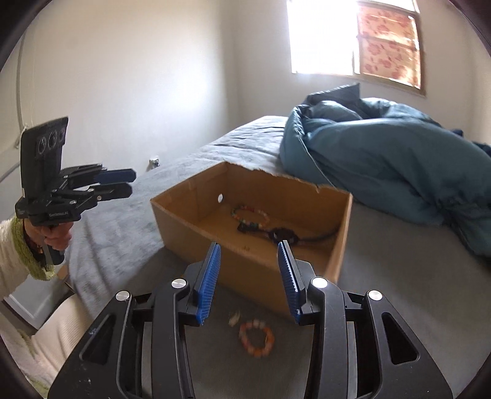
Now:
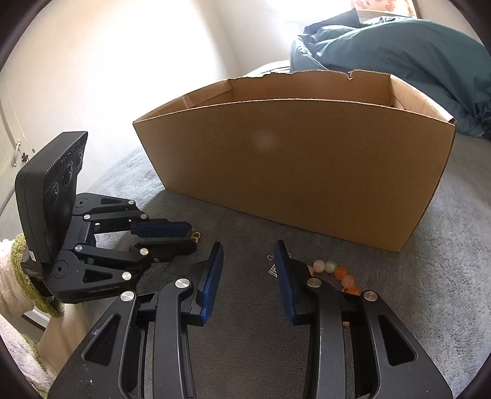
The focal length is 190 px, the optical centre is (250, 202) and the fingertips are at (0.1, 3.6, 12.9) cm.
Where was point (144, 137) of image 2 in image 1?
[159, 216]
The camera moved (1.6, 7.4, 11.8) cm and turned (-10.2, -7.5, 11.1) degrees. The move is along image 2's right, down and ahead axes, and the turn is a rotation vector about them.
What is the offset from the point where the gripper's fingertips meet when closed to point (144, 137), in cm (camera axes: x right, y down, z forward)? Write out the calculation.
Same point in image 1: (159, 216)
Lens distortion: too large to triangulate
Estimated depth ~ 19.0 cm
Right of the camera ~ -12.7 cm
Down from the camera ~ -7.7 cm
Offset = (right, down, depth) - fingertips = (-12.7, -7.7, 19.0) - (0.1, 3.6, 12.9) = (-12.8, -11.3, 6.1) cm
Between the fingers? no
